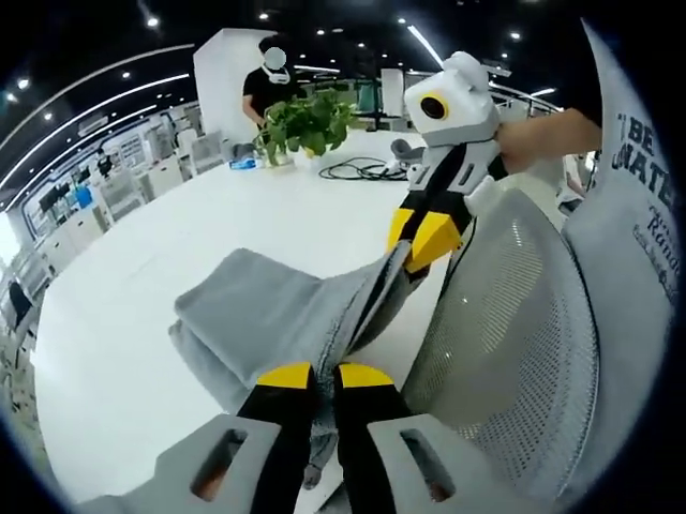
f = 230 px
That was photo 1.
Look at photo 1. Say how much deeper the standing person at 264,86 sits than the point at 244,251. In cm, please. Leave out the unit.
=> 87.7
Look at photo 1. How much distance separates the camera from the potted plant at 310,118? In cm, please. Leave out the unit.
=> 65.5
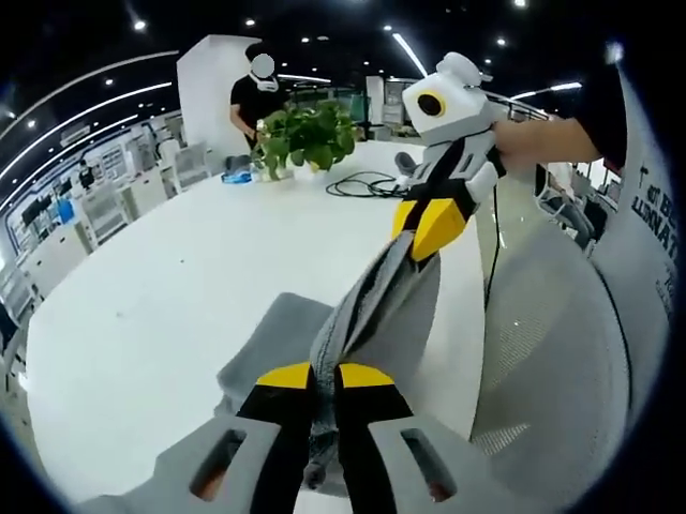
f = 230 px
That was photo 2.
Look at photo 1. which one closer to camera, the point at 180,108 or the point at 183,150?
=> point at 183,150
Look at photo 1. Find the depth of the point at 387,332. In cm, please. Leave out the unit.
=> 27.0
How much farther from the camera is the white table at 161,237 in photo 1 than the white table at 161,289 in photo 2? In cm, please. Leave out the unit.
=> 14.5
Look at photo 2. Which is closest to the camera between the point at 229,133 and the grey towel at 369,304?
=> grey towel at 369,304
